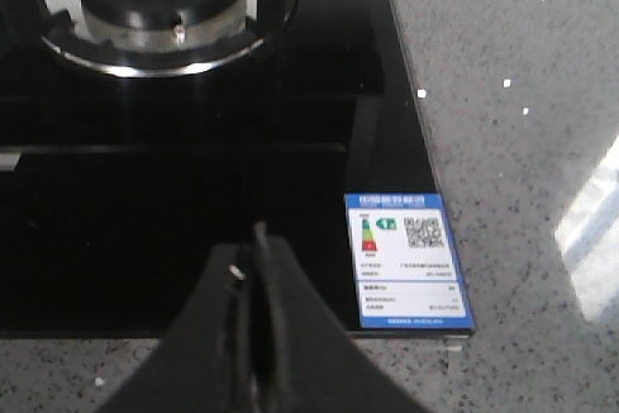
Not the length, the width: how wide is the energy label in cm? Just the number.

5

Tell me the distance between the camera and the energy label. Answer in cm. Just the number.

28

